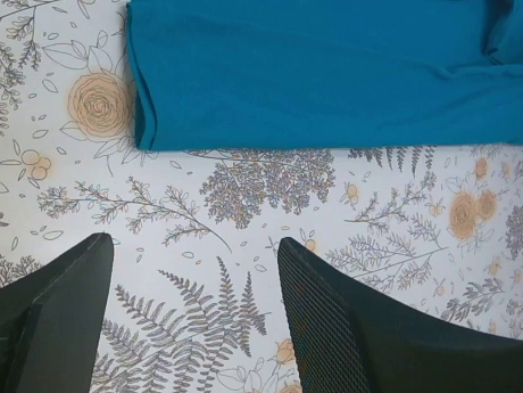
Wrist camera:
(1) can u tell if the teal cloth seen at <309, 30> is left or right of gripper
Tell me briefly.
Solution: The answer is right.
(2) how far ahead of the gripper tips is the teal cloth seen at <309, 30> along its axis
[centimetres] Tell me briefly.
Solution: That'd be 22.7 cm.
